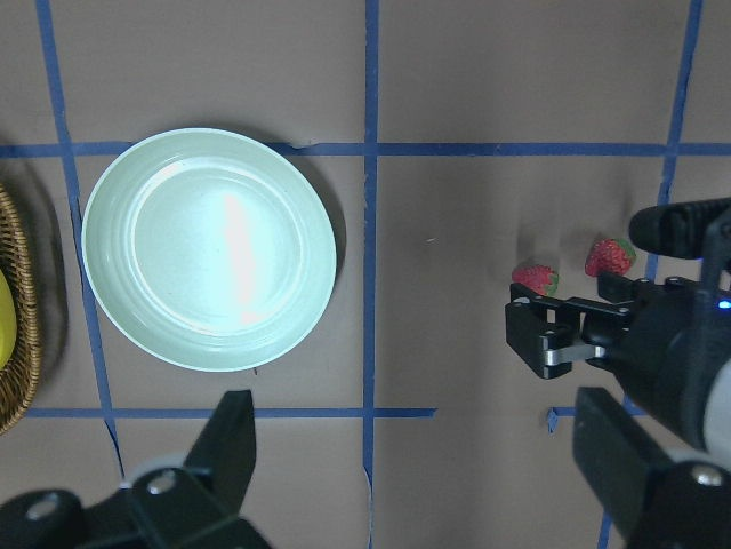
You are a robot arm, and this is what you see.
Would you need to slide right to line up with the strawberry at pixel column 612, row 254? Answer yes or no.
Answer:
Yes.
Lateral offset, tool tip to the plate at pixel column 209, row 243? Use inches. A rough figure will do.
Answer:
6 in to the left to line up with the plate at pixel column 209, row 243.
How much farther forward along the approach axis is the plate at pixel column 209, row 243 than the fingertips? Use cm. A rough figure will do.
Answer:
Estimated 28 cm.
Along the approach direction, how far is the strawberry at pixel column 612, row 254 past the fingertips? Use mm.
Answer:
Roughly 271 mm ahead of the tips.
